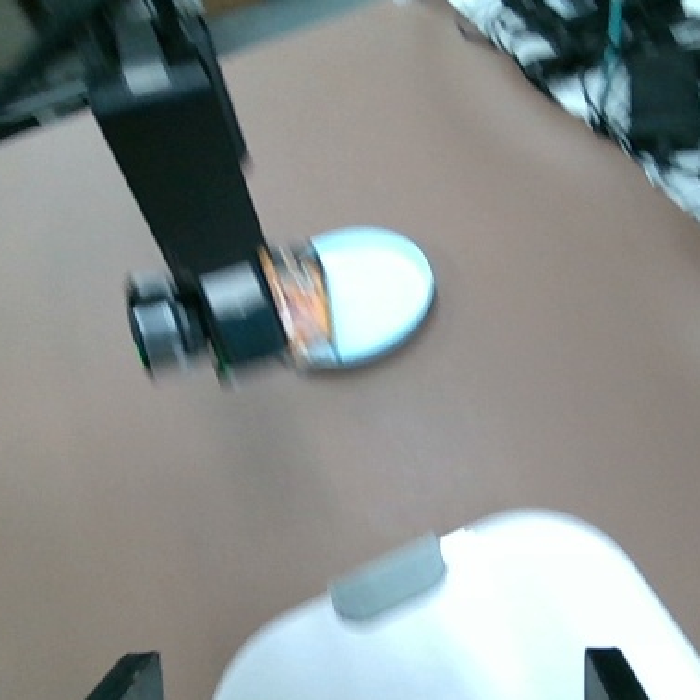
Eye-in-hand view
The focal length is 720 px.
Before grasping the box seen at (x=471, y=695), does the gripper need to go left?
No

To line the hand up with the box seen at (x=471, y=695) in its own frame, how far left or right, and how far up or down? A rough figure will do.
4 cm right, 10 cm down

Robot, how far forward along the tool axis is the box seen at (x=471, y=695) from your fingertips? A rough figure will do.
Approx. 17 cm

